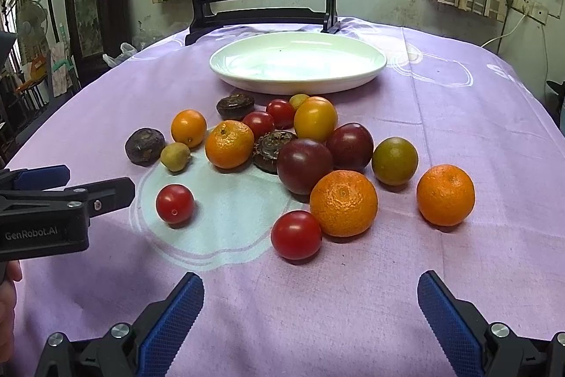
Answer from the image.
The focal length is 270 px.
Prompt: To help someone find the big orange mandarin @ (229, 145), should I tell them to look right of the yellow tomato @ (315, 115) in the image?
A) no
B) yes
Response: A) no

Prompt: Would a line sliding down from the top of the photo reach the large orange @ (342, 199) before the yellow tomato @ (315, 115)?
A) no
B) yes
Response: A) no

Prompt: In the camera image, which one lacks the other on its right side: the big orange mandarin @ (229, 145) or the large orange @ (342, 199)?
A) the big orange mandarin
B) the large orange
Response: B) the large orange

